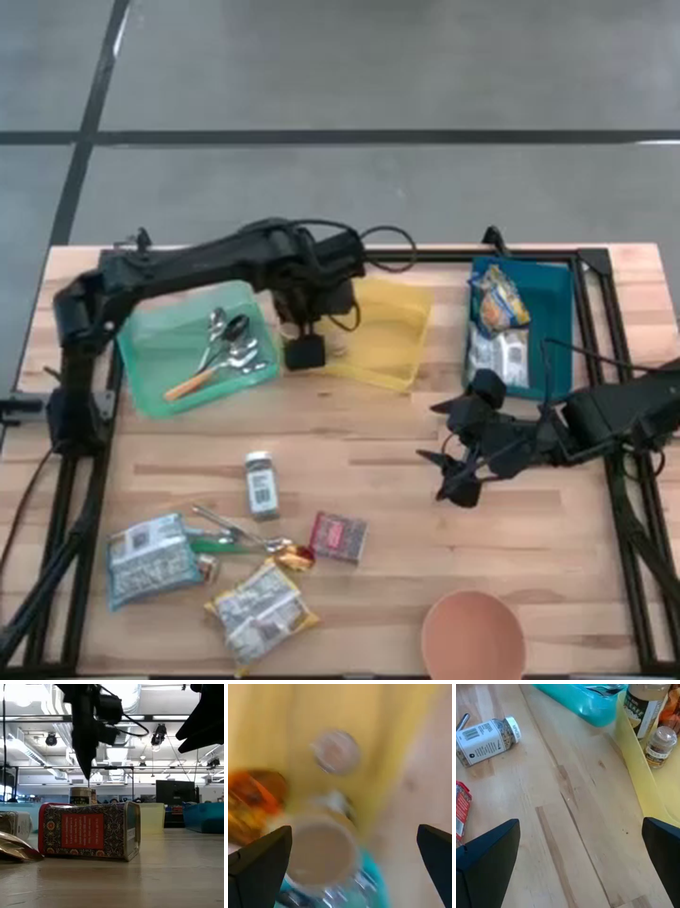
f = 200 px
How far do I shift left or right to line up with the beige lid at column 322, row 852? Give it in m. Round it.
=> Left by 0.02 m
How far into the scene is the beige lid at column 322, row 852, counting from the camera?
a: 0.05 m
b: 0.21 m
c: 0.08 m
d: 0.13 m
=> d
